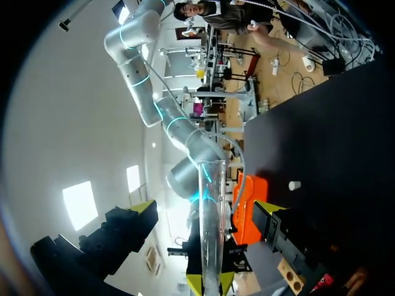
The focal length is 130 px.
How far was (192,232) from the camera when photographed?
214mm

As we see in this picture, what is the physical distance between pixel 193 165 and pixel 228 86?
4142 mm

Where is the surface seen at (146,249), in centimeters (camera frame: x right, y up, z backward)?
(-169.2, -277.3, -280.4)

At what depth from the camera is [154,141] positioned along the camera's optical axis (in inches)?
172.97

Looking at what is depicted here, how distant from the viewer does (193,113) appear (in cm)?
511.2

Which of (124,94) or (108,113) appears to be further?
(124,94)

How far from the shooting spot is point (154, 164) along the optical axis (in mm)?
4344

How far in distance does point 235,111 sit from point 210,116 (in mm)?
1722

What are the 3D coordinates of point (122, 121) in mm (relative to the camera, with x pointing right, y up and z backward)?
(-1782, 731, -2406)

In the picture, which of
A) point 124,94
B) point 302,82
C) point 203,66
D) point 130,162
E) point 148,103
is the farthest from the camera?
point 203,66

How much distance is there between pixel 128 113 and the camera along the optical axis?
8.695 ft

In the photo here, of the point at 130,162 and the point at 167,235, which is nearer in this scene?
the point at 130,162

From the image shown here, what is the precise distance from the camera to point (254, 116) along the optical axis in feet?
6.199

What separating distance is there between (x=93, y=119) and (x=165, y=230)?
4.914 meters

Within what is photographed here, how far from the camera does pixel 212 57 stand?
70.62 inches

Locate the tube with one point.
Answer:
[210, 185]

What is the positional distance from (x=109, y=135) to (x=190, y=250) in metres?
2.542

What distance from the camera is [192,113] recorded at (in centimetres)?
511.6
